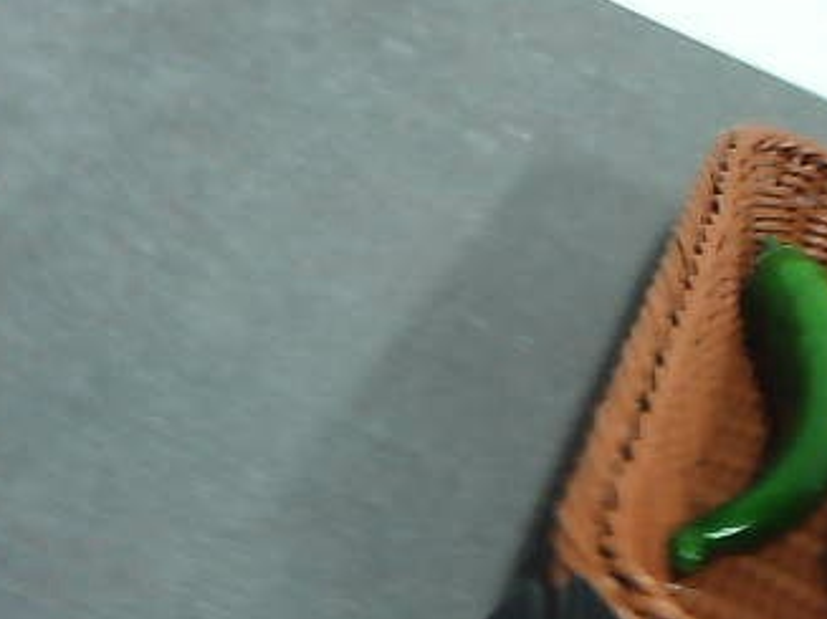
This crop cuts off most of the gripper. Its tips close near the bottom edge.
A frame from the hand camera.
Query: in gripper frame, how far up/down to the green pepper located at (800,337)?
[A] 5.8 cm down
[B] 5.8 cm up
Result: A
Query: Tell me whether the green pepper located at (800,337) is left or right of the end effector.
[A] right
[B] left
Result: A
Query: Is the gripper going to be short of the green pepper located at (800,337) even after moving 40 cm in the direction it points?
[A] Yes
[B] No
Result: B
